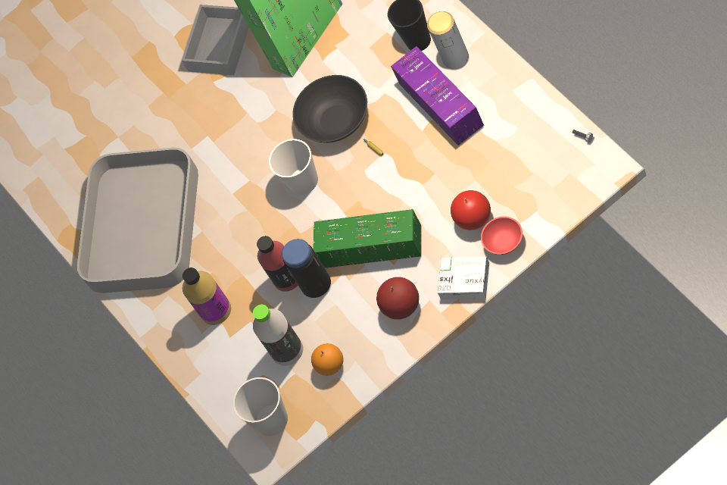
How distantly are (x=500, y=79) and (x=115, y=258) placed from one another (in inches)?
32.79

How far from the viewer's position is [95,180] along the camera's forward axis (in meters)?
4.691

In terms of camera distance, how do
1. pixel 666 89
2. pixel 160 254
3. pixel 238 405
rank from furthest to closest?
pixel 666 89, pixel 160 254, pixel 238 405

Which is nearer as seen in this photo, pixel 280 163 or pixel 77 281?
pixel 280 163

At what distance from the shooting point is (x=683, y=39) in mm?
5315

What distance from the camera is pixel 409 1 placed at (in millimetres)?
4598

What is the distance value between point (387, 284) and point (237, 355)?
0.328 meters

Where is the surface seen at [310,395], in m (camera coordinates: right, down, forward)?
(-0.099, 0.283, 4.353)

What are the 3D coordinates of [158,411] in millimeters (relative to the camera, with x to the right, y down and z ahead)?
(-457, 376, 5228)

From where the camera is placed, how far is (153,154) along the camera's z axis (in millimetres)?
4661

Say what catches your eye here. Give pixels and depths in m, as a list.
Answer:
- jar (306,268): 4.347 m
- can (447,39): 4.515 m

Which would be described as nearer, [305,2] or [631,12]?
[305,2]

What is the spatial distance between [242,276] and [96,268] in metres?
0.308

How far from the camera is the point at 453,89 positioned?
4503mm

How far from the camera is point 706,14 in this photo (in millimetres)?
5330

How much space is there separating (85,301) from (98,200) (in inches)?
30.42

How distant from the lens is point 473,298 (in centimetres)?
435.4

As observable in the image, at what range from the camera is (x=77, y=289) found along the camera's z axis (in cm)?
544.0
